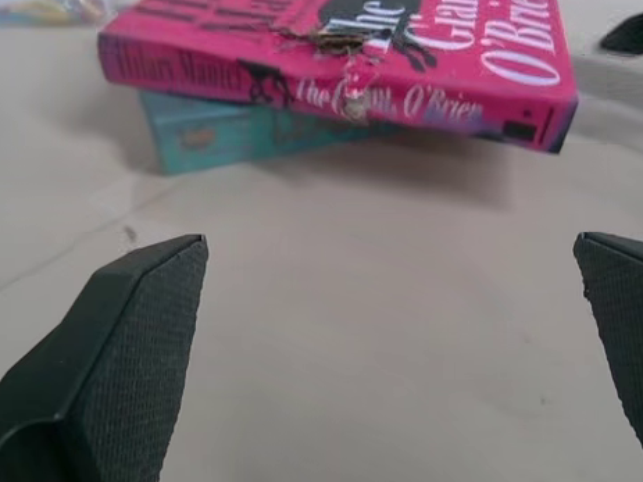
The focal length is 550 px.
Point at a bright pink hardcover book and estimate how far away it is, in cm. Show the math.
Pixel: (465, 56)
Edge pixels: (130, 7), (572, 74)
Span in pixels = sqrt((572 - 130)**2 + (74 - 7)**2) = 447 px
Physical span ~ 21.9 cm
Distance = focal length * physical span / span in pixels = 550 * 21.9 / 447 = 26.9 cm
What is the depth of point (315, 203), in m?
0.25
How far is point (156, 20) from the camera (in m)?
0.27
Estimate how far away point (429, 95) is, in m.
0.23
